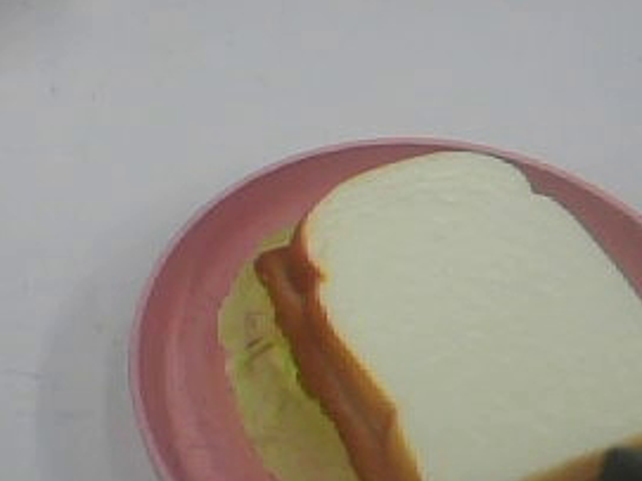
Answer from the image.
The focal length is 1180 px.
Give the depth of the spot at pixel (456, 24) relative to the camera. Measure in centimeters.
About 57.8 centimeters

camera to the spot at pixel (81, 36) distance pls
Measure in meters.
About 0.557 meters

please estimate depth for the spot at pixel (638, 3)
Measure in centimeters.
About 59.8 centimeters

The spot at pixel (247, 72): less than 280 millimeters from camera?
No

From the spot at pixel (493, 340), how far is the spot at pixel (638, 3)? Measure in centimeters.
About 28.0 centimeters

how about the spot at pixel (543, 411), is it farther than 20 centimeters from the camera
Yes

